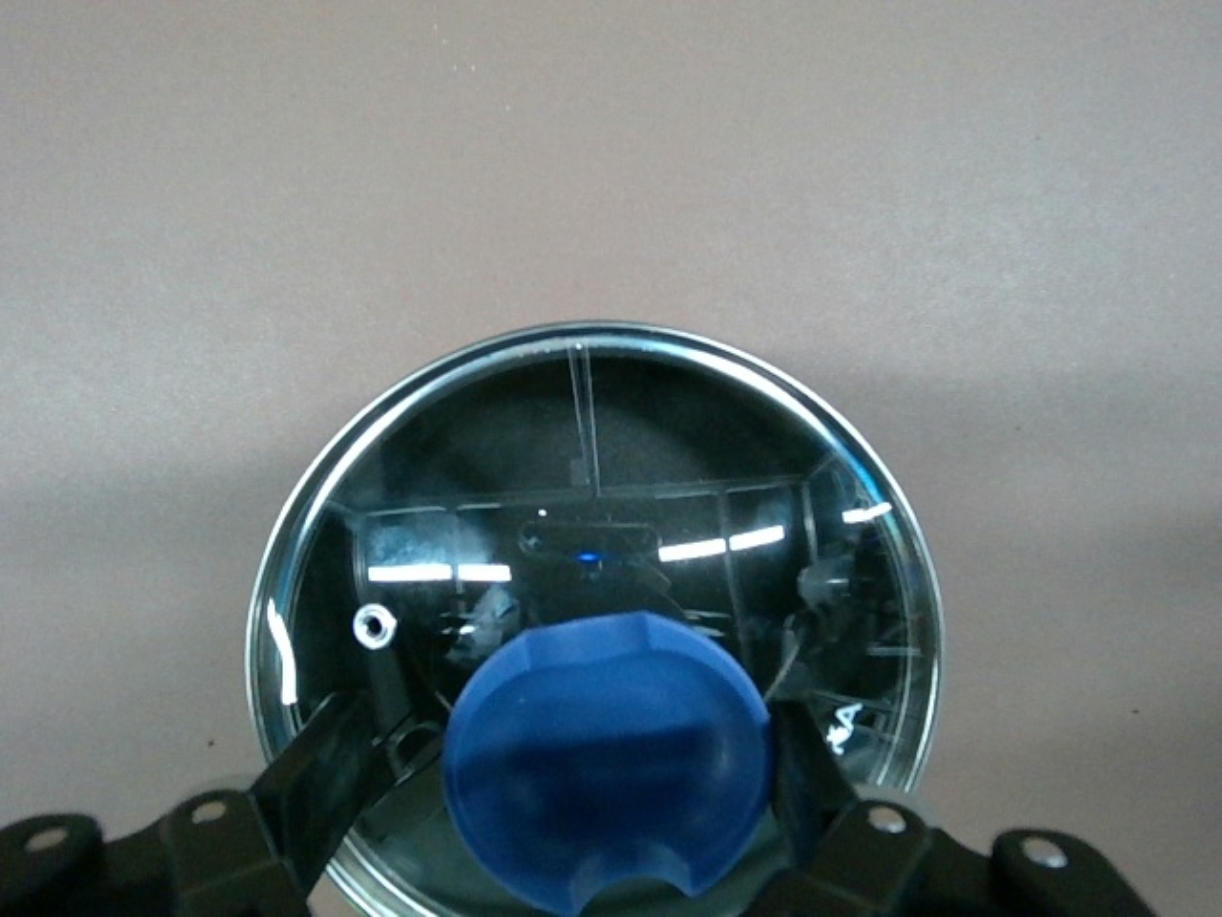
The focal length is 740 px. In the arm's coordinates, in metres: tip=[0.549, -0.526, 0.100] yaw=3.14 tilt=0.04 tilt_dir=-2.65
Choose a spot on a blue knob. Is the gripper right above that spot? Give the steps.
Blue knob: at (608, 763)
Spot straight below the gripper: (570, 746)
Offset right in the image ~ 0.008 m
Offset up in the image ~ 0.006 m (as if seen from straight overhead; perspective puts the point's pixel below the landing spot)
Image right, in the arm's axes = (cos(yaw), sin(yaw)) = (cos(3.14), sin(3.14)) = (-1.000, 0.002)
Image up, in the arm's axes = (-sin(yaw), cos(yaw)) = (-0.002, -1.000)
Move = offset right * image right + offset up * image up = 0.008 * (-1.000, 0.002) + 0.006 * (-0.002, -1.000) = (-0.008, -0.006) m
New position = tip + move = (0.549, -0.526) + (-0.008, -0.006) = (0.541, -0.532) m
Distance to move = sqrt((-0.008)**2 + (-0.006)**2) = 0.010 m
Lined up (within 0.02 m)? 0.010 < 0.02, so yes
